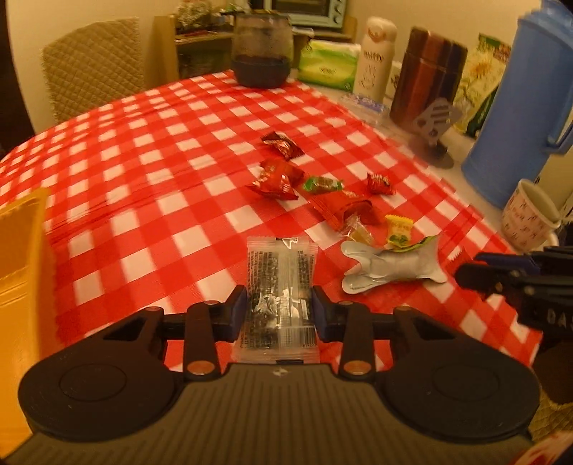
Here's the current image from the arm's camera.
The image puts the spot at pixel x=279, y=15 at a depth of 40.6 cm.
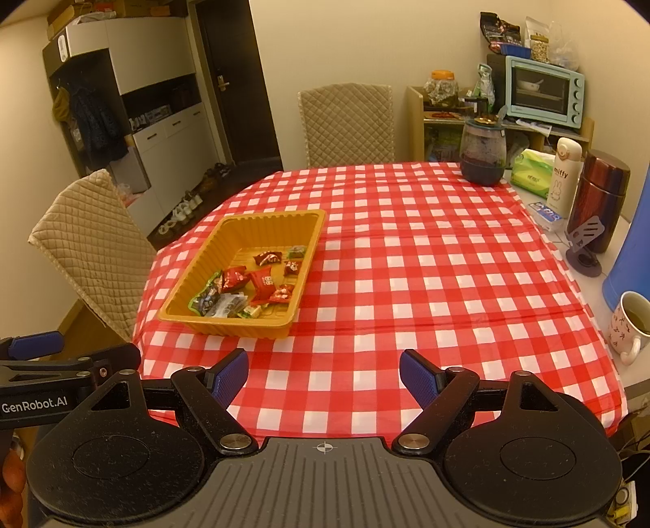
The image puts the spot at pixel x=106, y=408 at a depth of 6.5 cm.
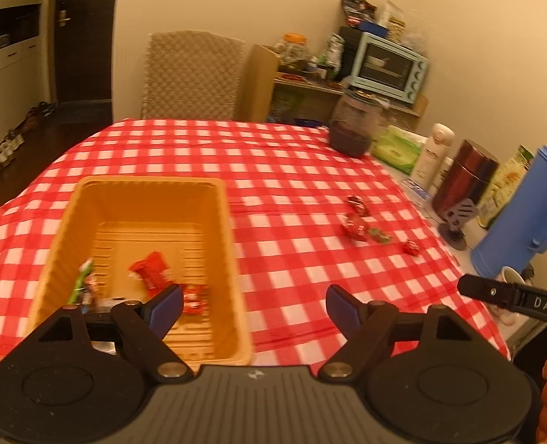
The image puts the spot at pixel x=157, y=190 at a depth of 37.2 cm.
